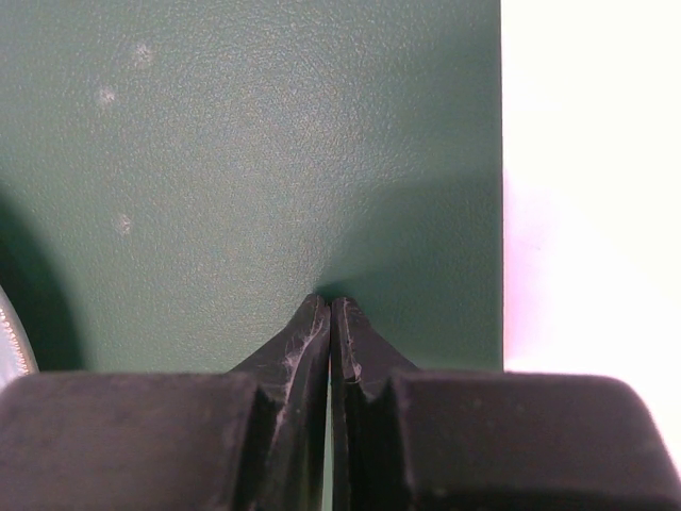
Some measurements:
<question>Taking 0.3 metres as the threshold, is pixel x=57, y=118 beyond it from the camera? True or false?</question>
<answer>false</answer>
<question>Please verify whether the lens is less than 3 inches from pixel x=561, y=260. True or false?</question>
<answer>false</answer>
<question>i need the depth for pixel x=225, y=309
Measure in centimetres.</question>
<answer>Roughly 15.6 centimetres.</answer>
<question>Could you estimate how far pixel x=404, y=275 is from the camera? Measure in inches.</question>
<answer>It's about 5.7 inches away.</answer>
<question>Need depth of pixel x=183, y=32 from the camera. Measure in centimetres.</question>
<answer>Looks like 12.8 centimetres.</answer>
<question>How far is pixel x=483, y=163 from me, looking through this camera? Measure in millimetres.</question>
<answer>133 millimetres from the camera.</answer>
